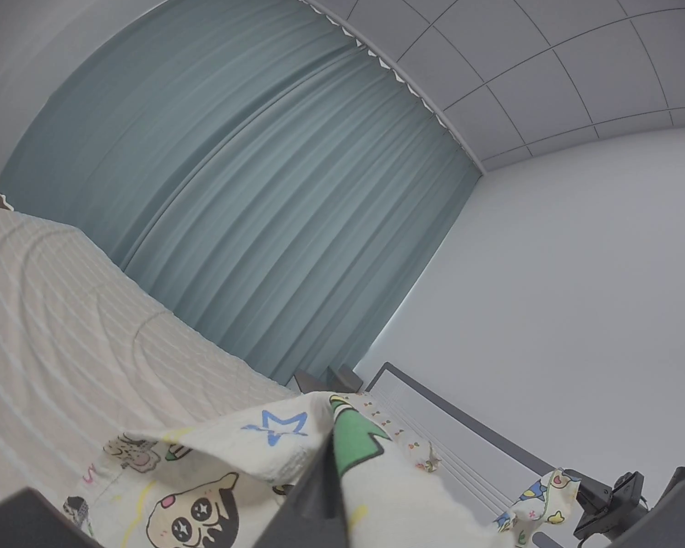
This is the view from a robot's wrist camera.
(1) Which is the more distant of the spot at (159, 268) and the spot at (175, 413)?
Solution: the spot at (159, 268)
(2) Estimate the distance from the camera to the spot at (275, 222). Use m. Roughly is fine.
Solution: 1.5 m
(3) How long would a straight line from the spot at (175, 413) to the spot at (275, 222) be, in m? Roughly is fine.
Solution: 1.2 m
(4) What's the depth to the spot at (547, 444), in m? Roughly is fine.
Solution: 0.5 m
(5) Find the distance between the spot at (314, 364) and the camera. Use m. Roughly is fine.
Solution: 1.6 m
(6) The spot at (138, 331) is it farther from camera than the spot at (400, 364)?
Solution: no
